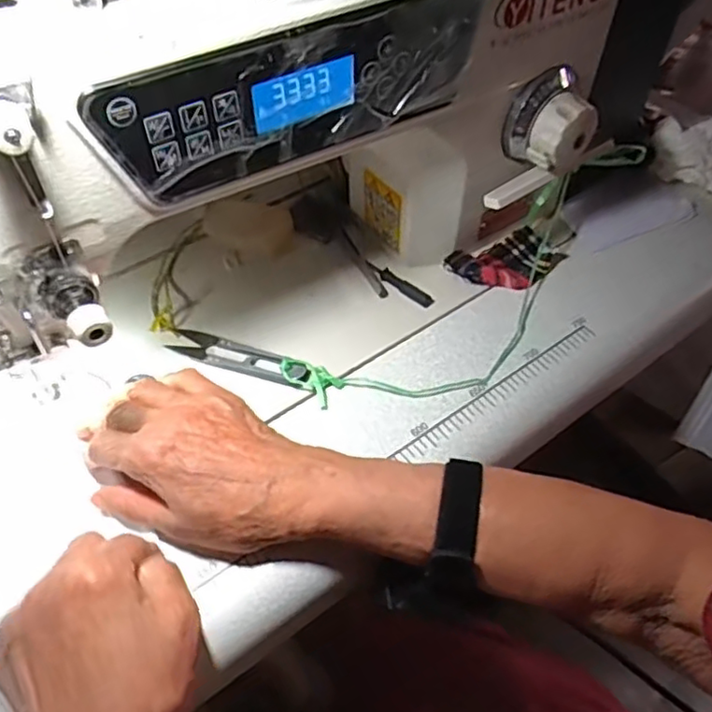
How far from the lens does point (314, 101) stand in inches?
12.86

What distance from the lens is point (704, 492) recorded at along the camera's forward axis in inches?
36.31

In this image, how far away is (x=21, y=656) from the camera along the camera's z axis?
26.4cm

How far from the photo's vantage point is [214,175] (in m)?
0.32

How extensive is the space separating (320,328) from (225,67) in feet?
0.65

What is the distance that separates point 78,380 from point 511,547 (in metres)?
0.29

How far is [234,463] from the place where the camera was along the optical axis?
0.34 meters

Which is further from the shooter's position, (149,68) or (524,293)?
(524,293)

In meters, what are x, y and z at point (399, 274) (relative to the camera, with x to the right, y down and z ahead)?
(0.032, -0.059, 0.473)

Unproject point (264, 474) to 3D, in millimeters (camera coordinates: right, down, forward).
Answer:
(-47, 62, 340)

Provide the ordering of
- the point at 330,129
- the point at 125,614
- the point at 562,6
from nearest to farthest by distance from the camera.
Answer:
the point at 125,614
the point at 330,129
the point at 562,6

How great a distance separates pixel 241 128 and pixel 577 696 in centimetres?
44.3

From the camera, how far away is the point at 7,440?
1.296ft

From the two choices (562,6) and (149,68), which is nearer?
(149,68)

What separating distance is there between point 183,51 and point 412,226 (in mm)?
217

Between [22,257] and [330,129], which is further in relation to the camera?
[330,129]

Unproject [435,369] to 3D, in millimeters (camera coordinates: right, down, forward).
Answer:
(53, 9, 430)

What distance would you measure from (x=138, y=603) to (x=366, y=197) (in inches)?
12.59

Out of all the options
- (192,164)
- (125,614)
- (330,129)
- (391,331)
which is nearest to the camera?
(125,614)

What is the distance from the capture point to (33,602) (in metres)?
0.27

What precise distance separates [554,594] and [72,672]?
22.1 cm

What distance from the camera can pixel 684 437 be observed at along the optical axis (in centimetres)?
52.7

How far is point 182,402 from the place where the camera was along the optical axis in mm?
366
